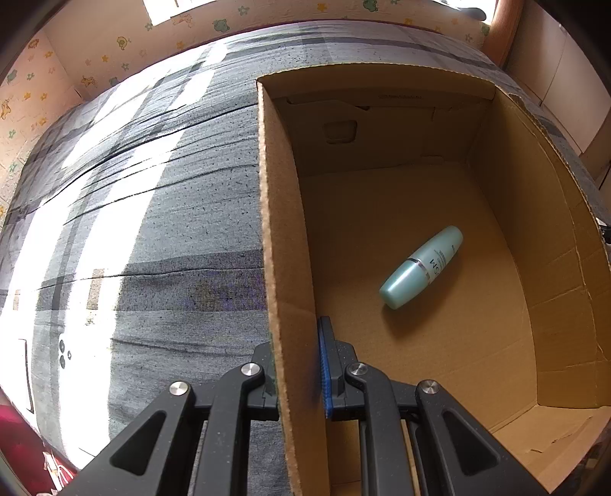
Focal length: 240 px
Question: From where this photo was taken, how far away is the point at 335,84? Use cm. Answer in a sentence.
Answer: The point at 335,84 has a depth from the camera of 13.2 centimeters.

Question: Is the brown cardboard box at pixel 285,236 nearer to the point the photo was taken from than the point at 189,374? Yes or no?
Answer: yes

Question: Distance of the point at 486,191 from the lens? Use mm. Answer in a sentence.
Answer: Looking through the camera, the point at 486,191 is about 186 millimeters away.

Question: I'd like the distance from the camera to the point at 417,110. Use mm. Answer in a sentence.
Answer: Relative to the camera, the point at 417,110 sits at a depth of 153 millimeters.

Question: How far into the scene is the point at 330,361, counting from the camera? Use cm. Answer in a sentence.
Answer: The estimated depth of the point at 330,361 from the camera is 8.3 centimeters.

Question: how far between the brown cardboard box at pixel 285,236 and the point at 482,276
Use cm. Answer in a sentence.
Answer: The real-world distance between the brown cardboard box at pixel 285,236 and the point at 482,276 is approximately 18.4 centimeters.

